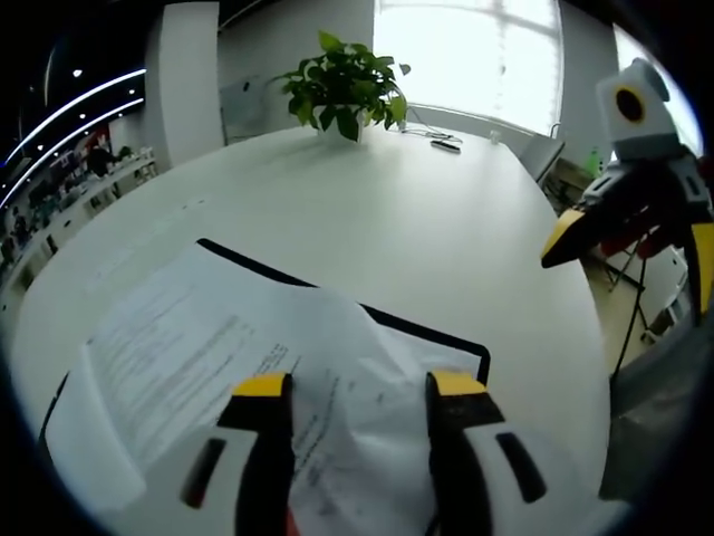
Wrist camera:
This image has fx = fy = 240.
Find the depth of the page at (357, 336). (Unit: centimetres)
14.2

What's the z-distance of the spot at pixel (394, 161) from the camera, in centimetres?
49.8

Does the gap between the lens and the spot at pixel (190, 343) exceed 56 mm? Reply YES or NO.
YES

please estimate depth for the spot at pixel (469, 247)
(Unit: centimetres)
23.8

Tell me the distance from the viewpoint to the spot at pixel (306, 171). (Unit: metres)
0.425

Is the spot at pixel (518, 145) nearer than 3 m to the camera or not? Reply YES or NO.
YES

